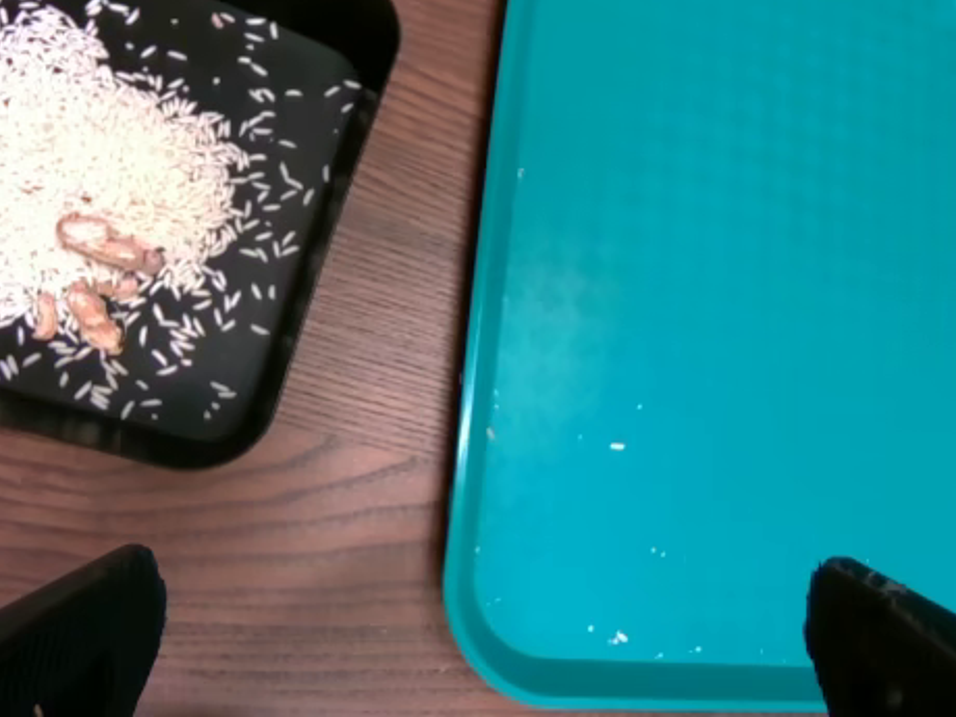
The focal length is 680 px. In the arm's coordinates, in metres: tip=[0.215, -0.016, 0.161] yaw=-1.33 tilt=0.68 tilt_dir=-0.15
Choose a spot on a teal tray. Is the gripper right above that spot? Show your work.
Teal tray: pixel (751, 364)
Going straight down, the gripper lands at: (352, 500)
Offset right in the image ≈ 0.179 m
Offset up in the image ≈ 0.060 m
Image right, in the arm's axes = (cos(yaw), sin(yaw)) = (cos(-1.33), sin(-1.33)) = (0.238, -0.971)
Image up, in the arm's axes = (-sin(yaw), cos(yaw)) = (0.971, 0.238)
Move = offset right * image right + offset up * image up = 0.179 * (0.238, -0.971) + 0.060 * (0.971, 0.238) = (0.101, -0.160) m
Goal = tip + move = (0.215, -0.016) + (0.101, -0.160) = (0.316, -0.176) m
Distance to move = sqrt(0.101^2 + (-0.160)^2) = 0.189 m
Lined up (within 0.02 m)? 0.189 >= 0.02, so no
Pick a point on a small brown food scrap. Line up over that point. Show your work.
Small brown food scrap: pixel (86, 235)
Going straight down, the gripper lands at: (352, 500)
Offset right in the image ≈ -0.097 m
Offset up in the image ≈ 0.091 m
Image right, in the arm's axes = (cos(yaw), sin(yaw)) = (cos(-1.33), sin(-1.33)) = (0.238, -0.971)
Image up, in the arm's axes = (-sin(yaw), cos(yaw)) = (0.971, 0.238)
Move = offset right * image right + offset up * image up = -0.097 * (0.238, -0.971) + 0.091 * (0.971, 0.238) = (0.065, 0.116) m
Goal = tip + move = (0.215, -0.016) + (0.065, 0.116) = (0.280, 0.100) m
Distance to move = sqrt(0.065^2 + 0.116^2) = 0.133 m
Already lined up (within 0.02 m)? 0.133 >= 0.02, so no
